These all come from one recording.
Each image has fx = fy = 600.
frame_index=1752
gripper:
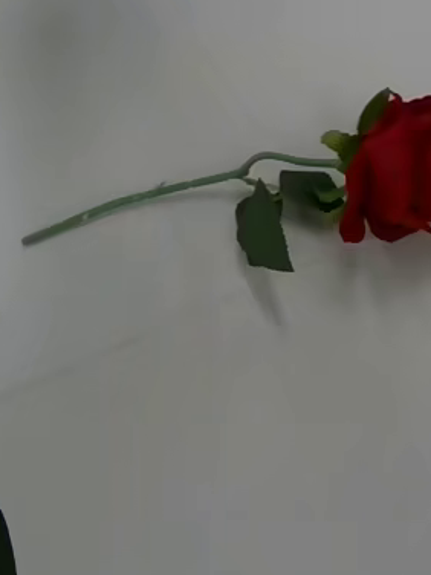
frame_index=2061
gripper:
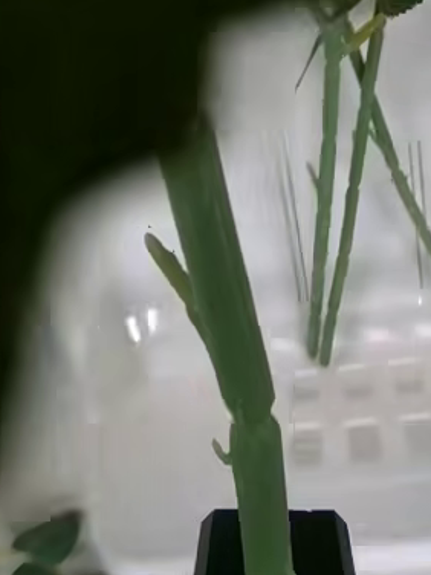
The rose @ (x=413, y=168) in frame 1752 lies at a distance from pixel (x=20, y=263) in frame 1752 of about 10.9 inches.
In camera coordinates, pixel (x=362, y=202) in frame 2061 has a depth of 10.8 inches.
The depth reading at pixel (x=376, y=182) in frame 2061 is 10.7 inches.
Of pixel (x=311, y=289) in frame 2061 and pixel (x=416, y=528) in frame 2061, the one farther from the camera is pixel (x=311, y=289) in frame 2061.
